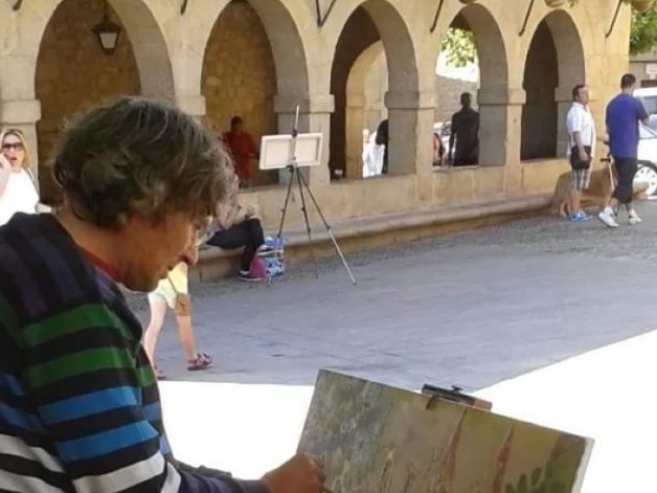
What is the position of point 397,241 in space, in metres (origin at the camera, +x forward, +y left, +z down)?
(16.51, -0.79, -0.06)

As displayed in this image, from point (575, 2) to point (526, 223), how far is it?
3531 millimetres

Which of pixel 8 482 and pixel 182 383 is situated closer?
pixel 8 482

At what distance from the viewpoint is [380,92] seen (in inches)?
1156

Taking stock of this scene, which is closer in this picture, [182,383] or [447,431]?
[447,431]

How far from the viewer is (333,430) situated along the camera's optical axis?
2832mm

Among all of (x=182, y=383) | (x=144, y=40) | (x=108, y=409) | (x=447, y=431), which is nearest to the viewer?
(x=108, y=409)

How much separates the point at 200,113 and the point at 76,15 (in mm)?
3331

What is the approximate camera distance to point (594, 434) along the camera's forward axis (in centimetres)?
707

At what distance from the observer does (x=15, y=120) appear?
11.9m

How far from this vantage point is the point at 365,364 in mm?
9182

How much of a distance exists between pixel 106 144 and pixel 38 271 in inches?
8.5

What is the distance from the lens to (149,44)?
44.5ft

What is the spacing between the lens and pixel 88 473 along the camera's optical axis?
2.06 meters

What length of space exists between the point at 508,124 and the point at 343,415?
16.1 meters

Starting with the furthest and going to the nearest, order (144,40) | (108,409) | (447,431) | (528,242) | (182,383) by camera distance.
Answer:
(528,242)
(144,40)
(182,383)
(447,431)
(108,409)

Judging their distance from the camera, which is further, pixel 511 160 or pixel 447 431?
pixel 511 160

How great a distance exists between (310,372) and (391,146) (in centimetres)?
863

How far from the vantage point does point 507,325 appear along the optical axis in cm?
1049

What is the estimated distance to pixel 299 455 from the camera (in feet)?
8.12

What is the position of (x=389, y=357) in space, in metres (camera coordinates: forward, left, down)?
(9.40, -0.40, 0.73)

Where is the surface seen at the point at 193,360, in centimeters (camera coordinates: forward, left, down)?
(910, 86, 73)

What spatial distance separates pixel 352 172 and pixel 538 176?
2920 mm
